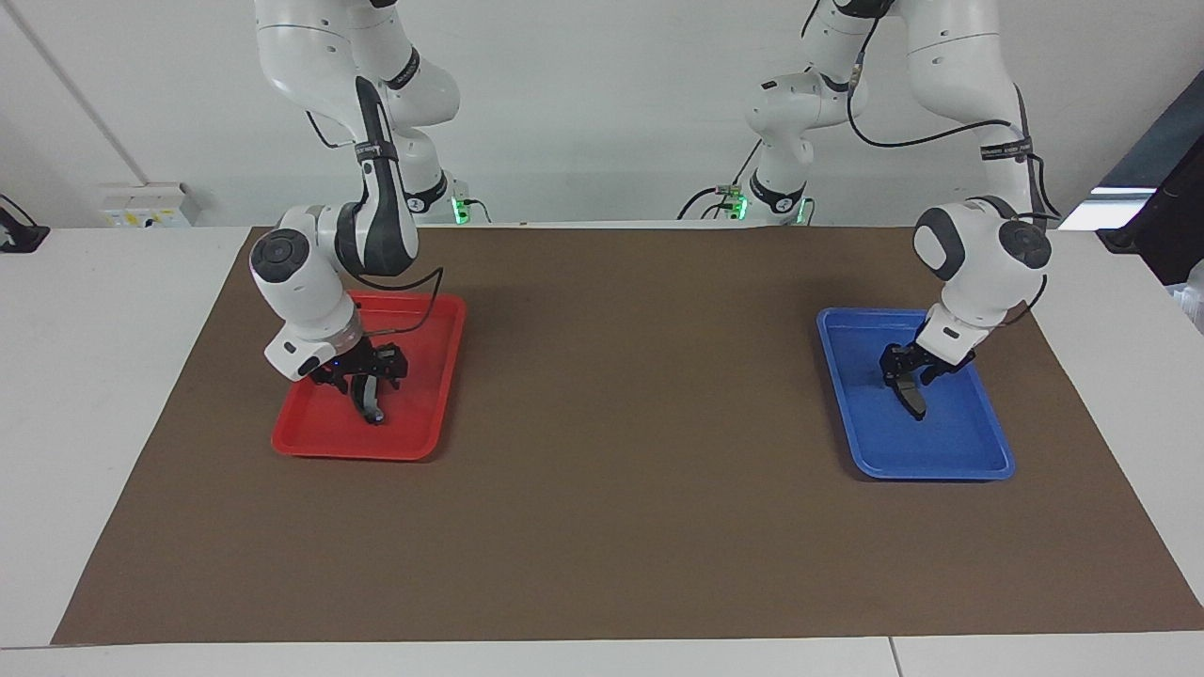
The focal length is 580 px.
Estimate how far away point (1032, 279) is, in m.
0.73
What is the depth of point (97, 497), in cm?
88.0
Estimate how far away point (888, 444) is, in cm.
95.6
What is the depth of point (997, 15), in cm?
73.9
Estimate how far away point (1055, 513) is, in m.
0.90
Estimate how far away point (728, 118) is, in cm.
174.8
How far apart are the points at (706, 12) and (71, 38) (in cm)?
162.5
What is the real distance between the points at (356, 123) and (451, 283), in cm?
44.1
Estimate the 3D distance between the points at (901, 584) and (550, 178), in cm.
151.7
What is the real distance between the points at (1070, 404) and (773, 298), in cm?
54.0
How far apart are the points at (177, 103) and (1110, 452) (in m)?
2.32
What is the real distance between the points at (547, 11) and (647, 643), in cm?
144.6
